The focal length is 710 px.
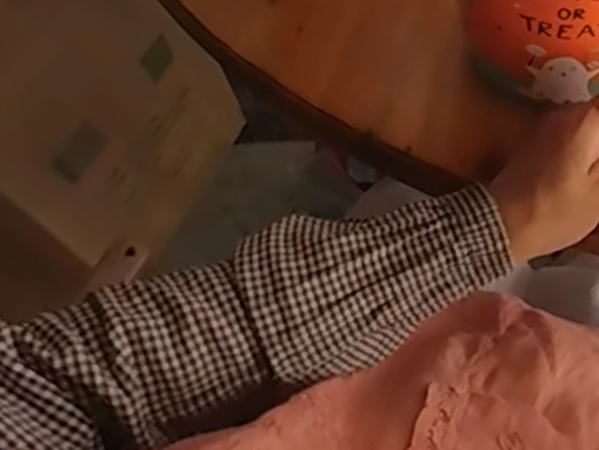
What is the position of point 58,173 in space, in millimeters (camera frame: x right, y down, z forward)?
(-297, -73, 1064)

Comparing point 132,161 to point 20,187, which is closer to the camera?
point 20,187

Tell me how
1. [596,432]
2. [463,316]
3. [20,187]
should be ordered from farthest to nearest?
[20,187] > [463,316] > [596,432]

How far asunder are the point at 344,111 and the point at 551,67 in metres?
0.14

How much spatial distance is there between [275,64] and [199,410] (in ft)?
0.77

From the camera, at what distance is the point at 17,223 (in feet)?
4.96

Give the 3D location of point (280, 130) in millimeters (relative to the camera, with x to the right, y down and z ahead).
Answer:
(-26, -184, 1425)

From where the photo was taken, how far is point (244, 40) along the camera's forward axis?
0.51 meters

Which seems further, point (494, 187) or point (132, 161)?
point (132, 161)

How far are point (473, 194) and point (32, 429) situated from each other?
0.21 meters

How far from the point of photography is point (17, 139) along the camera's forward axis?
0.99 meters

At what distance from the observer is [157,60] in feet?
3.79

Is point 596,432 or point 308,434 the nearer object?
point 308,434

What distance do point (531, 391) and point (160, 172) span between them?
36.33 inches

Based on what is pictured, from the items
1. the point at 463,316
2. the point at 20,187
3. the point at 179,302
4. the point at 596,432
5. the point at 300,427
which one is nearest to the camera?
the point at 300,427

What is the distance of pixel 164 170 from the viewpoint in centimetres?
126.7

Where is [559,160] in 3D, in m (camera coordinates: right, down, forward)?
(0.132, -0.032, 0.345)

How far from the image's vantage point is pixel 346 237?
366mm

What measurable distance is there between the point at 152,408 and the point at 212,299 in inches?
2.05

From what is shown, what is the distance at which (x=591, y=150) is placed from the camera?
344mm

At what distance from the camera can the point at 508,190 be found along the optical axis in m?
0.36

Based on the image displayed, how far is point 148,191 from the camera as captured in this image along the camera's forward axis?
49.75 inches

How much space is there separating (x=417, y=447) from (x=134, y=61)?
2.787ft
